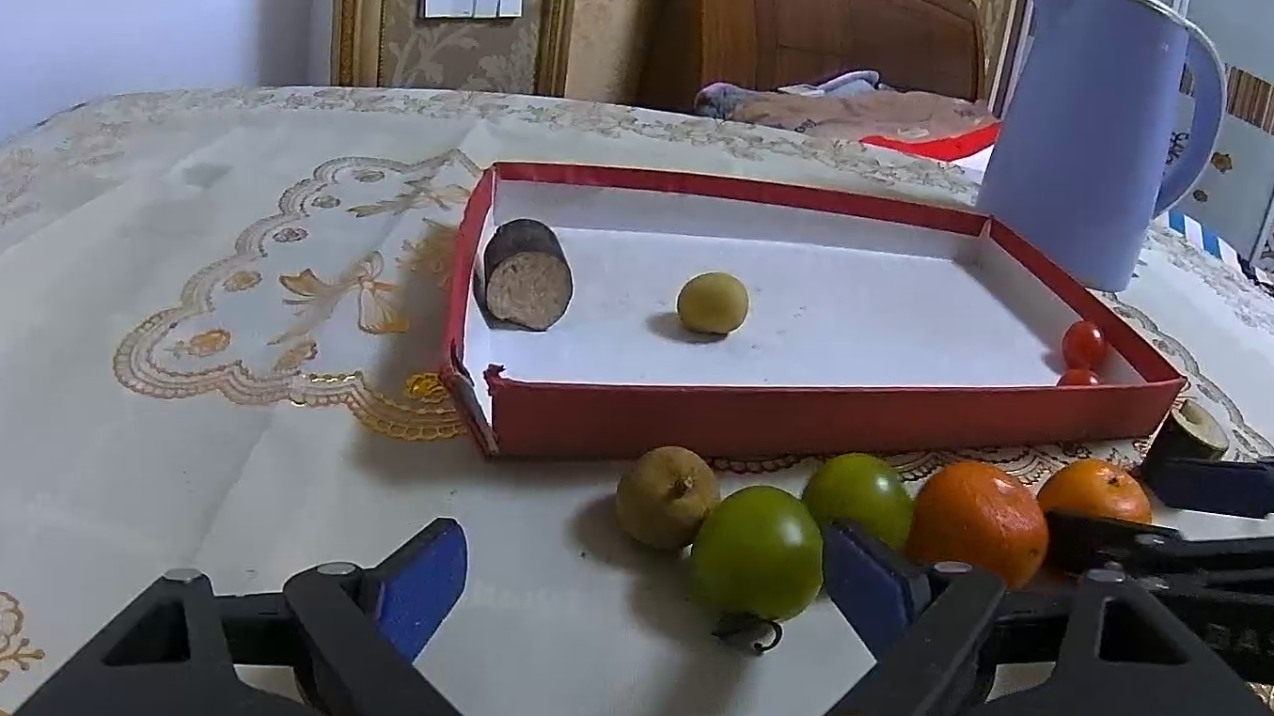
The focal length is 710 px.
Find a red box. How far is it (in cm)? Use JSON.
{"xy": [804, 408], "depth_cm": 21.3}
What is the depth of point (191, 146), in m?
0.43
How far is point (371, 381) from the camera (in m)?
0.23
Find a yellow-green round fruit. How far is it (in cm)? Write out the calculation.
Position in the image: (712, 303)
Opposite edges: (675, 304), (749, 304)
Apparent size = 749 − 675 = 74 px
Real size ≈ 3.1 cm
Distance = focal length × real size / apparent size = 710 × 3.1 / 74 = 29.7 cm
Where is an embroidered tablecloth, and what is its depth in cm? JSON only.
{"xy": [183, 319], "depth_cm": 24.8}
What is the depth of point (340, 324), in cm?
25.3
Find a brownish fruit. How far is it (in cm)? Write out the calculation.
Position in the image: (668, 495)
Opposite edges: (634, 541), (695, 453)
Apparent size = √((695 − 634)² + (541 − 453)²) = 107 px
Real size ≈ 2.9 cm
Distance = focal length × real size / apparent size = 710 × 2.9 / 107 = 19.2 cm
